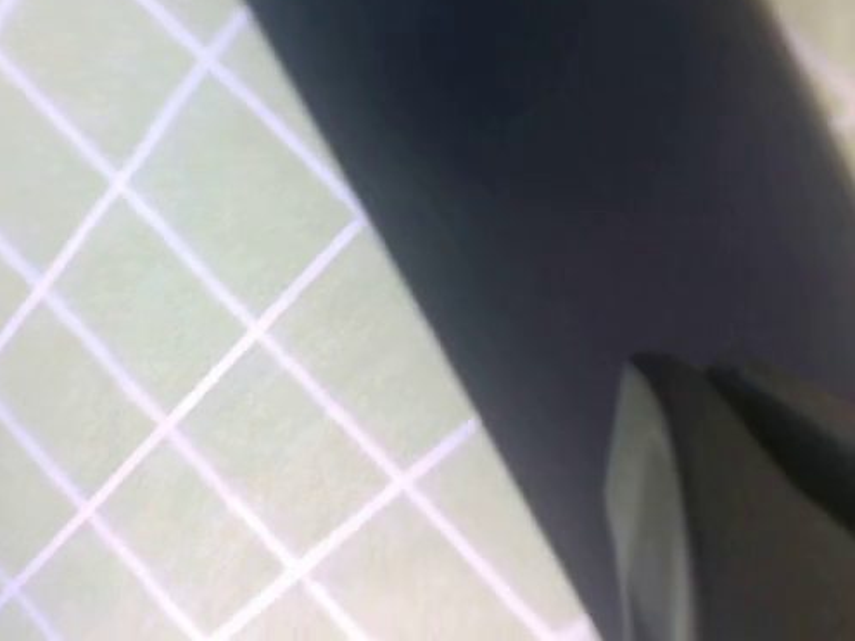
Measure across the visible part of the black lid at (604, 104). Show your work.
Physical span: about 8.3 cm
Endpoints: (378, 232), (767, 13)
Span in the image = sqrt((767 - 378)^2 + (232 - 13)^2) = 446 px
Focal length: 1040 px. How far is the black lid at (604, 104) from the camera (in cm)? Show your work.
Distance from the camera = focal length * physical span / span in the image = 1040 * 8.3 / 446 = 19.4 cm
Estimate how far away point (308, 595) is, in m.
0.256
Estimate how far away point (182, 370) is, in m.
0.254
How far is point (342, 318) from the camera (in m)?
0.231
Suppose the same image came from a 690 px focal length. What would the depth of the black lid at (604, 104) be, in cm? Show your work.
Distance from the camera = focal length * physical span / span in the image = 690 * 8.3 / 446 = 12.8 cm
